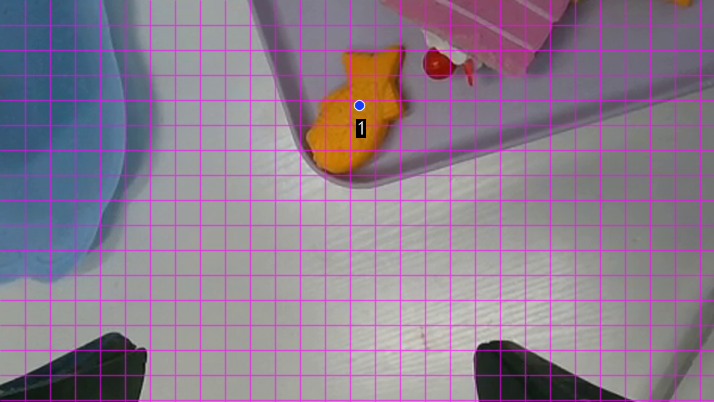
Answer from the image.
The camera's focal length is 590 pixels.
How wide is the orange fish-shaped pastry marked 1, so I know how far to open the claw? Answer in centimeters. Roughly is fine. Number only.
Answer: 3
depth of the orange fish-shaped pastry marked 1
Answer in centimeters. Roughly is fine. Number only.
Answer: 27
